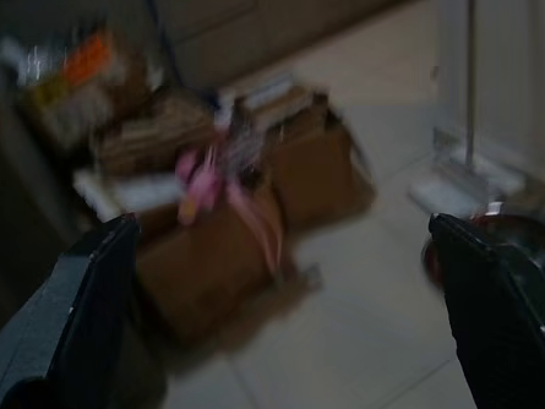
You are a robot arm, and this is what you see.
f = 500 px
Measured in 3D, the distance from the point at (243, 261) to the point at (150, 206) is 0.23 meters.
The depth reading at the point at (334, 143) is 1.10 meters.
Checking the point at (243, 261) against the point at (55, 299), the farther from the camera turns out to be the point at (243, 261).
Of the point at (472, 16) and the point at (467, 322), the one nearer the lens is the point at (467, 322).
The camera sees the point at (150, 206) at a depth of 0.89 meters.
